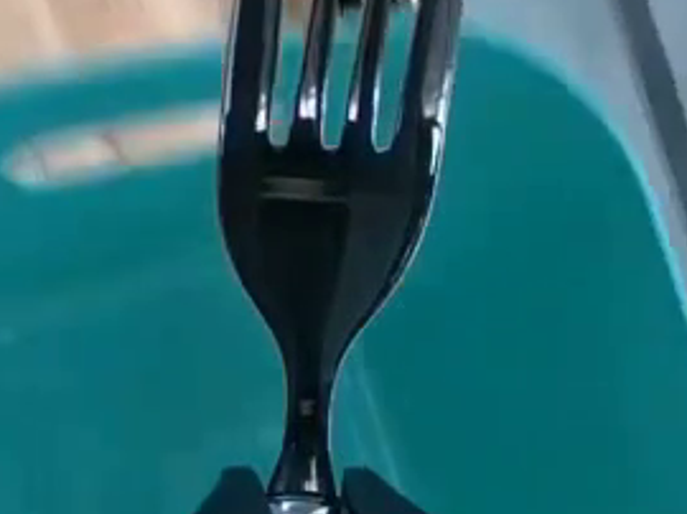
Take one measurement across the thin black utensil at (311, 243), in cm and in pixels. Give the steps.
Real size ≈ 2.2 cm
Opposite edges: (224, 233), (411, 255)
Apparent size = √((411 − 224)² + (255 − 233)²) = 188 px
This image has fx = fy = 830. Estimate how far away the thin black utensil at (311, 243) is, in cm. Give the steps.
Depth = focal length × real size / apparent size = 830 × 2.2 / 188 = 9.7 cm
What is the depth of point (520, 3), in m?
1.376
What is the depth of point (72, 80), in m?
0.139
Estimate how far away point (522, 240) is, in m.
0.200
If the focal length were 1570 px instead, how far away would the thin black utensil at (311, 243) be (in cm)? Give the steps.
Depth = focal length × real size / apparent size = 1570 × 2.2 / 188 = 18.4 cm
